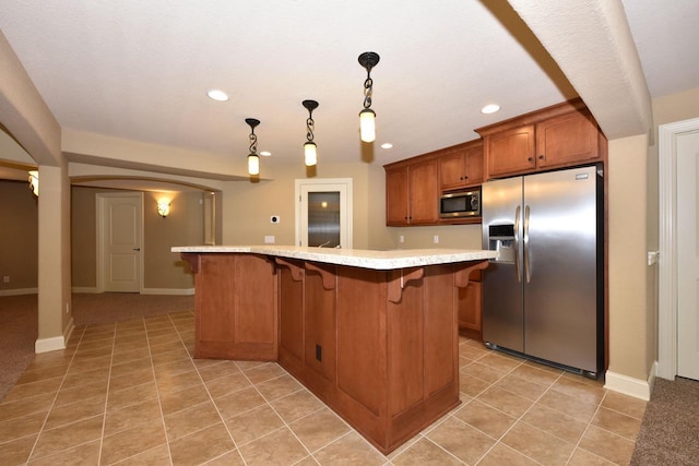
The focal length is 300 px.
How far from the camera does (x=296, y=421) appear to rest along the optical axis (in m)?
1.95

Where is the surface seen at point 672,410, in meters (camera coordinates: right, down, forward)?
(2.22, 1.22, 2.07)

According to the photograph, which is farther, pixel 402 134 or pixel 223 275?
pixel 402 134

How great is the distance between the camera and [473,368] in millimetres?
2773

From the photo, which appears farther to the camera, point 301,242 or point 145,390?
point 301,242

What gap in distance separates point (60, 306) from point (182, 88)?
9.19 feet

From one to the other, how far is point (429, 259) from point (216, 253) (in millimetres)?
2240

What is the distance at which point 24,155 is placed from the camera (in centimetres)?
326

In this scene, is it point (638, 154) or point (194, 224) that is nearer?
point (638, 154)

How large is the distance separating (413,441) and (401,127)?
280 cm

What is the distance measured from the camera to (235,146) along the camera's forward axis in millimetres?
3947

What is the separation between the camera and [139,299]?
5.80 m

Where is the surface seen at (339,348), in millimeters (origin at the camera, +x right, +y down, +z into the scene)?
(-70, 784, 2037)

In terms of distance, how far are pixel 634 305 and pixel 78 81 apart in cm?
451

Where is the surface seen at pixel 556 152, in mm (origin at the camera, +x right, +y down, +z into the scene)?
(1859, -726, 2701)

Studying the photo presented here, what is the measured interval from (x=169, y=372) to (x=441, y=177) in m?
3.78

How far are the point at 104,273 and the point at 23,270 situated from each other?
1441 mm

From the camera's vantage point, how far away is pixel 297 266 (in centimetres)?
242

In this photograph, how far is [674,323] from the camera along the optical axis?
8.33 ft

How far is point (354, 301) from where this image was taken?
1.89 m

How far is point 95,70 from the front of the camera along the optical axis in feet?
6.86

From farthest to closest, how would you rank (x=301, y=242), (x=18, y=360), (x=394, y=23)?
1. (x=301, y=242)
2. (x=18, y=360)
3. (x=394, y=23)

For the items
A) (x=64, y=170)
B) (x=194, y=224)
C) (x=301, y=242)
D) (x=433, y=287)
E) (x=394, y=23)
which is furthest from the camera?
(x=194, y=224)
